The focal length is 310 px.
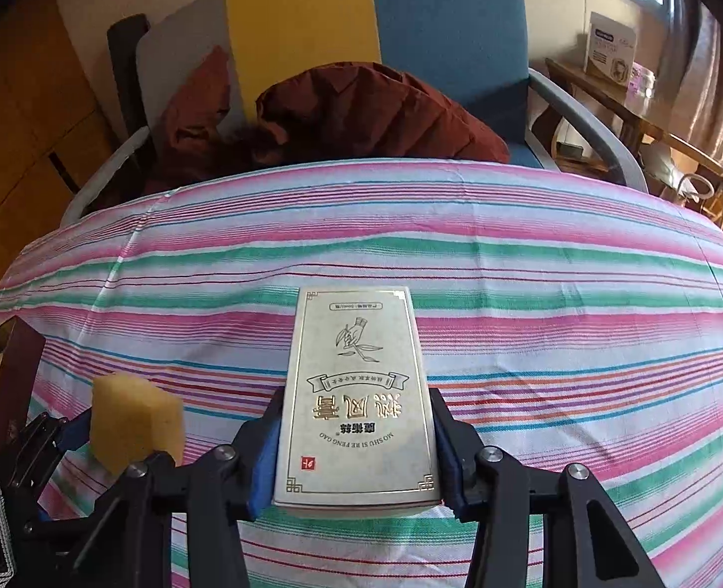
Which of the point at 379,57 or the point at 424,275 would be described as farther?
the point at 379,57

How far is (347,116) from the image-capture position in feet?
1.267

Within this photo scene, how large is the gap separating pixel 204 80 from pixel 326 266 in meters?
0.724

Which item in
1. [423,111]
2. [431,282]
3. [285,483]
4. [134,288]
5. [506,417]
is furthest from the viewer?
[423,111]

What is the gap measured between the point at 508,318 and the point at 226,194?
0.288 m

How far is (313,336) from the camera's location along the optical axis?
0.120m

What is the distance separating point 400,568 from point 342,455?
87mm

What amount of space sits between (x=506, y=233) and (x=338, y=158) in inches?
11.72

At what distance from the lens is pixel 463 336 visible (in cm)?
17.5

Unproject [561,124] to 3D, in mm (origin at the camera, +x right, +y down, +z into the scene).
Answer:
(732, -637, 822)

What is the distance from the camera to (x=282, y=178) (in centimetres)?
29.3

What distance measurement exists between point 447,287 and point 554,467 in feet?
0.431

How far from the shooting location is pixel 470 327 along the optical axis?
17.8cm

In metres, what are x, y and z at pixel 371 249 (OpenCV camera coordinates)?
(0.008, -0.032, 0.221)

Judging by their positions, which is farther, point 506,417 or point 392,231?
point 392,231

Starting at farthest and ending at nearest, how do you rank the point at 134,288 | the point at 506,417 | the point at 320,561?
the point at 134,288 → the point at 506,417 → the point at 320,561

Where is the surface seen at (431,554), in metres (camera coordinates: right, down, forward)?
(0.035, 0.125, 0.106)

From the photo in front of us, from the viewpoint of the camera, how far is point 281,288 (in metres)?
0.208

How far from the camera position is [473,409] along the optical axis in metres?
0.150

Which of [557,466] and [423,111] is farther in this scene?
[423,111]

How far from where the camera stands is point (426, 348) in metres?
0.173

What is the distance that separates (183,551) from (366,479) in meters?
0.140

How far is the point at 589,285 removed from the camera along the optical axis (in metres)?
0.184
